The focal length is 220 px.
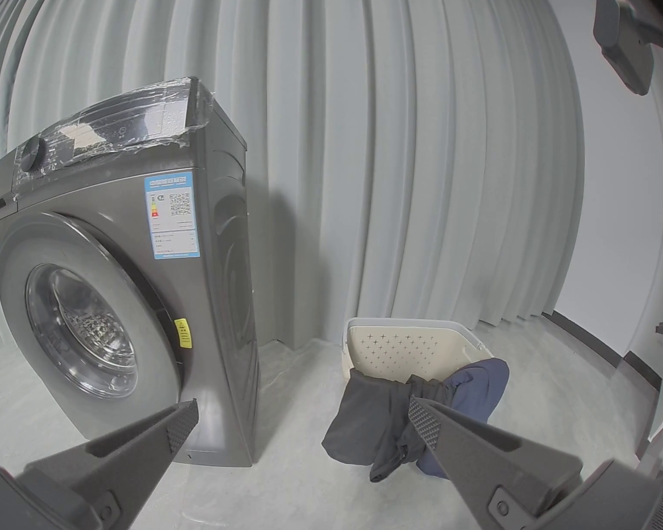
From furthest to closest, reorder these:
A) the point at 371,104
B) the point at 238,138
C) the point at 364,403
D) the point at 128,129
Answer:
the point at 371,104
the point at 238,138
the point at 364,403
the point at 128,129

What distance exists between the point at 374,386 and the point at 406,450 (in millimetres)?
183

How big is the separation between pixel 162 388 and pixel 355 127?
36.43 inches

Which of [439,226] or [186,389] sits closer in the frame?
[186,389]

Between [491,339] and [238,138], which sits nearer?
[238,138]

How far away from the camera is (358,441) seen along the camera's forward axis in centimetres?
37.7

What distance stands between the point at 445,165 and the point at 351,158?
1.334 feet

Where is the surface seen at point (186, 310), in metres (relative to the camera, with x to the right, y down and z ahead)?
(-0.208, 0.063, 0.276)

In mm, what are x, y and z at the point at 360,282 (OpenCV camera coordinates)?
(126, 77, 980)

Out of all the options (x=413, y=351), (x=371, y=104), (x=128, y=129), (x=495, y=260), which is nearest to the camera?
(x=128, y=129)

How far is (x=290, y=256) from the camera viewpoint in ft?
2.766

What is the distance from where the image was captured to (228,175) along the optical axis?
1.252ft

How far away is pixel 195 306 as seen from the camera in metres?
0.278

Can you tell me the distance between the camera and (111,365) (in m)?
0.311

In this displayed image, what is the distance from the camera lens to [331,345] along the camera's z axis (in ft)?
3.414

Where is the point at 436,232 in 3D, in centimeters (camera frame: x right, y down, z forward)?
(45.6, -14.4, 95.0)

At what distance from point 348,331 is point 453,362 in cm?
34.9

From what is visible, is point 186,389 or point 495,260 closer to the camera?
point 186,389

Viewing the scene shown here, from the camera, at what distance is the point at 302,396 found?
28.52 inches

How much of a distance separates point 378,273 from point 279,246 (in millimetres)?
438

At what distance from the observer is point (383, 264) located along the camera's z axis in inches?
37.74

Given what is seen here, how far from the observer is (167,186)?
225 millimetres

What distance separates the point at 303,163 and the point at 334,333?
0.740 m
